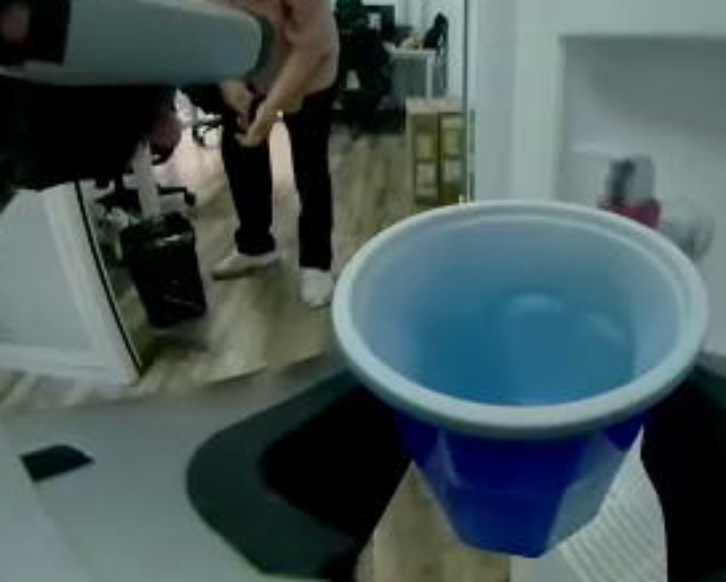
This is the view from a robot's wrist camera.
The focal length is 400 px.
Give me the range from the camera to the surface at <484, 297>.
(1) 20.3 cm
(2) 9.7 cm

(2) 9.7 cm

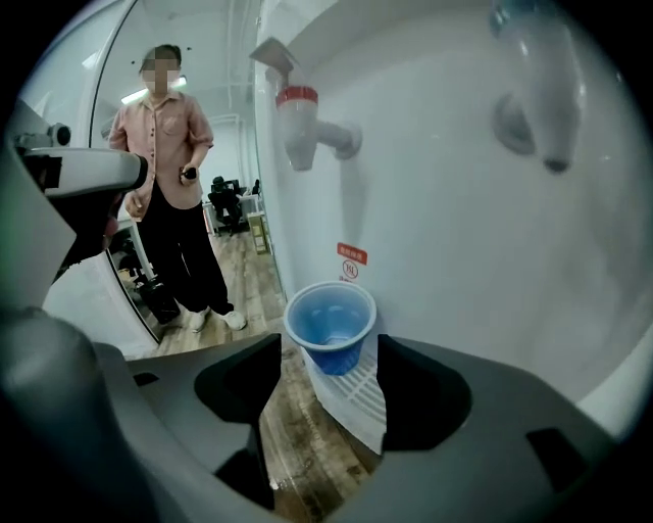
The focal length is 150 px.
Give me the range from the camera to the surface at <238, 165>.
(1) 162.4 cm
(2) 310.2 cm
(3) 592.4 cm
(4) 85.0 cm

(2) 310.2 cm

